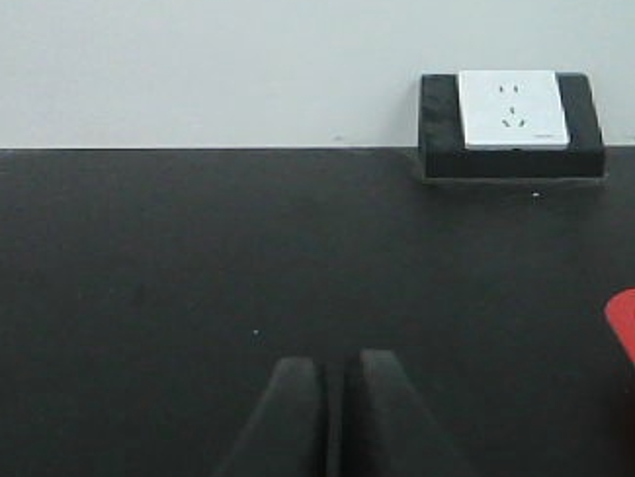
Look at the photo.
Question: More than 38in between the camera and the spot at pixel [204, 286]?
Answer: Nope.

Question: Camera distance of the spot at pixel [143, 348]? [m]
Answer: About 0.542m.

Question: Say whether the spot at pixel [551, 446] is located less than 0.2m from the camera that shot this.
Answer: Nope.

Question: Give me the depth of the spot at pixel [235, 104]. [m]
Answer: About 0.873m.

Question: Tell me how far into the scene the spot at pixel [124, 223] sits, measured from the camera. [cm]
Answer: About 71.6cm.

